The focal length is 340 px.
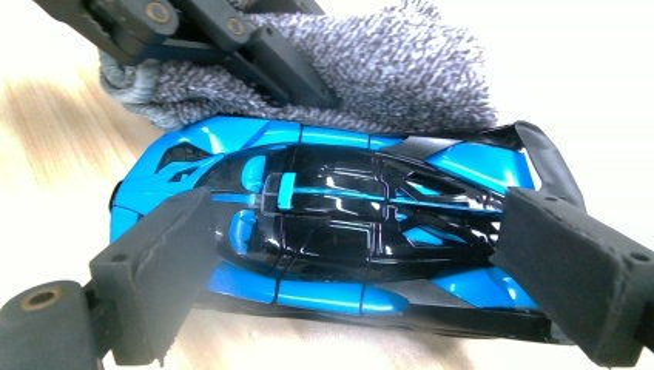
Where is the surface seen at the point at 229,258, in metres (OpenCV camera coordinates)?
(-0.029, 0.022, 0.098)

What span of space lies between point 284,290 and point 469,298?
5.1 cm

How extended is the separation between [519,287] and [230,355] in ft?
0.292

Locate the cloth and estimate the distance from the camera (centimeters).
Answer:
(401, 70), 10.6 centimeters

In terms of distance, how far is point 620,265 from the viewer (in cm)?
5.6

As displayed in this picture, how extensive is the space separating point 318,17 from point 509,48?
0.118 m

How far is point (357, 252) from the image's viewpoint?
0.095m

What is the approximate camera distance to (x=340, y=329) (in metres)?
0.114

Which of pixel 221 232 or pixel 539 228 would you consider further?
pixel 221 232

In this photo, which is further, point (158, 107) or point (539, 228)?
point (158, 107)

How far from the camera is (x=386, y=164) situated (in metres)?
0.106

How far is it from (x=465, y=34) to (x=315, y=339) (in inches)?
4.36

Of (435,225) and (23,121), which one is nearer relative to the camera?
(435,225)

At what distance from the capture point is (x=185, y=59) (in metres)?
0.096

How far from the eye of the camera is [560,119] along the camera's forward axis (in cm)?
15.6

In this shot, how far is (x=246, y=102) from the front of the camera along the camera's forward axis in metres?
0.118

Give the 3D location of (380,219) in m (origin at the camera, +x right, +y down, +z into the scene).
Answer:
(0.016, 0.010, 0.097)

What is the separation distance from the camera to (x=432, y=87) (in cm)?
10.6
